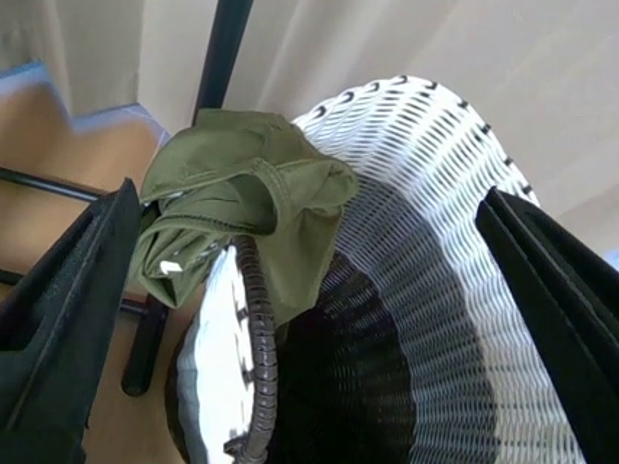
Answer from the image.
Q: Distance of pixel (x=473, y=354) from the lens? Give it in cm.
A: about 56.2 centimeters
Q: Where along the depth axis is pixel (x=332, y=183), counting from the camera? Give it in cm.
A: about 30.9 centimeters
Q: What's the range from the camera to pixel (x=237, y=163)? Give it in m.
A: about 0.302 meters
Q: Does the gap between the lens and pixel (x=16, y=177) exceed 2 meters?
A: nope
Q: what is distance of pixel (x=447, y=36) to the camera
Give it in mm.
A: about 586 millimeters
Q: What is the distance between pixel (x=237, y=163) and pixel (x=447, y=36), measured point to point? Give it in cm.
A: about 40.7 centimeters
